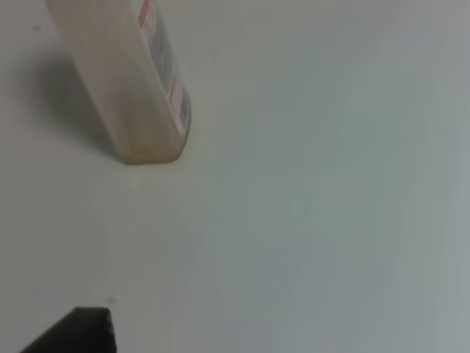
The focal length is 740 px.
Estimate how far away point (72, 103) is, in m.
0.445
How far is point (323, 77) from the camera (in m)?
0.447
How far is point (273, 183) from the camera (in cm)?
40.0
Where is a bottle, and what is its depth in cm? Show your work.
Position in the image: (115, 37)
Opposite edges: (64, 45), (159, 12)
Apparent size = sqrt((159 - 64)^2 + (45 - 12)^2) = 101 px
Physical size: about 4.8 cm
Depth = focal length * physical size / apparent size = 740 * 4.8 / 101 = 35.2 cm
